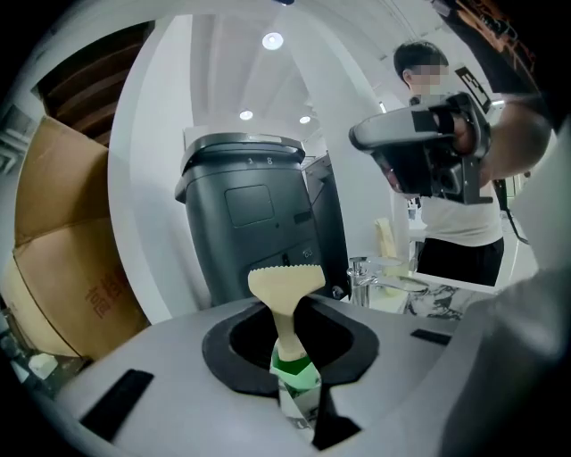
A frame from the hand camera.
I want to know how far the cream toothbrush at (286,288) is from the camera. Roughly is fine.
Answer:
It's about 3 inches away.
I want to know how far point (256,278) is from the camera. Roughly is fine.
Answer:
It's about 4 inches away.
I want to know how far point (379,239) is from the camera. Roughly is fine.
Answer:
It's about 14 inches away.
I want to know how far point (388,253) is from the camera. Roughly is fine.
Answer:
It's about 13 inches away.
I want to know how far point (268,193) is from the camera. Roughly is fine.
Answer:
It's about 18 inches away.
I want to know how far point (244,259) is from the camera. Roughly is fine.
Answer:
It's about 16 inches away.
